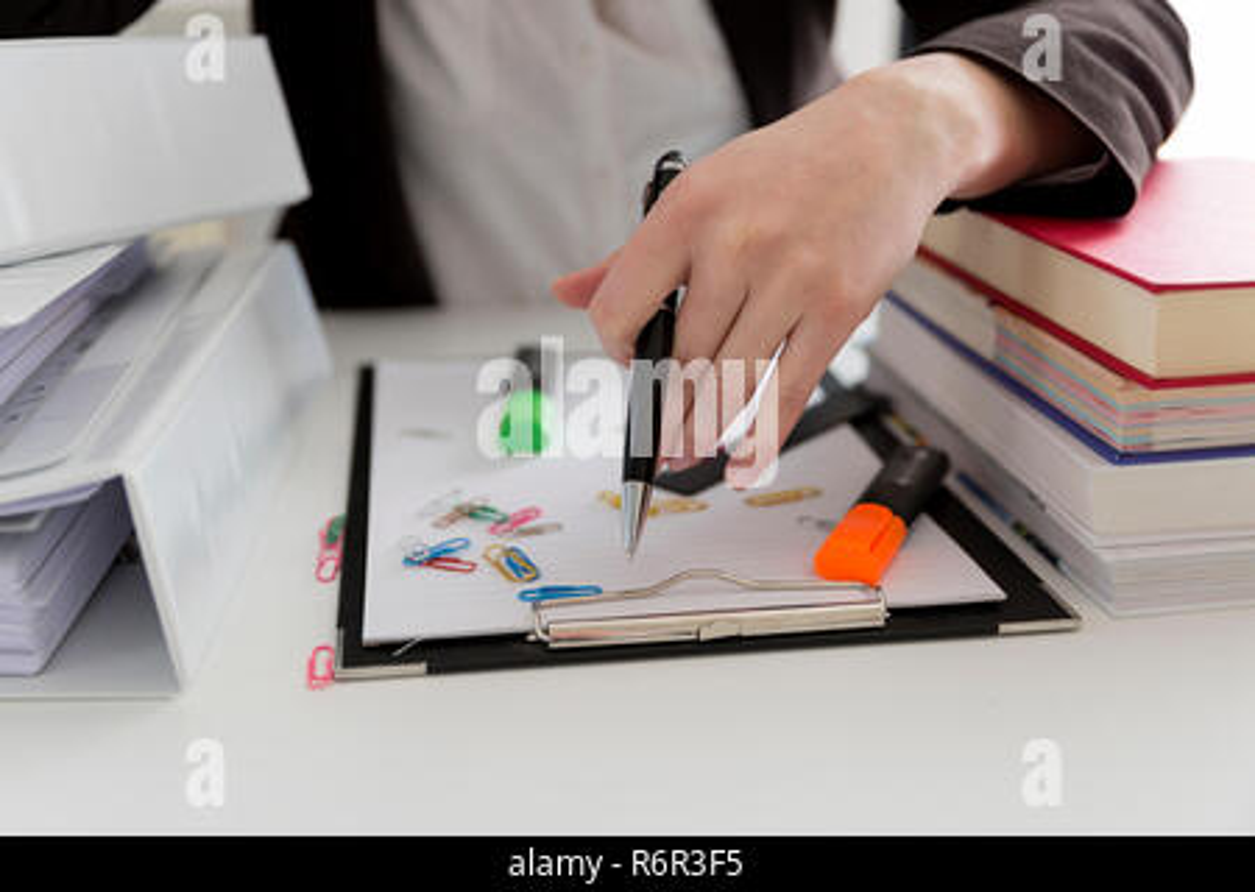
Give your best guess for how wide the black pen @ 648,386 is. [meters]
0.011 meters.
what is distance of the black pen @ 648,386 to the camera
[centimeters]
54.1 centimeters.
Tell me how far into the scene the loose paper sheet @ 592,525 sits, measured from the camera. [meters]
0.585 meters.
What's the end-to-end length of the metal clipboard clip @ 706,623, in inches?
4.2 inches.
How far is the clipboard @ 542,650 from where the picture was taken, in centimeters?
52.0 centimeters.
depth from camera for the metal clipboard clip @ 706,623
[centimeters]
52.2 centimeters.
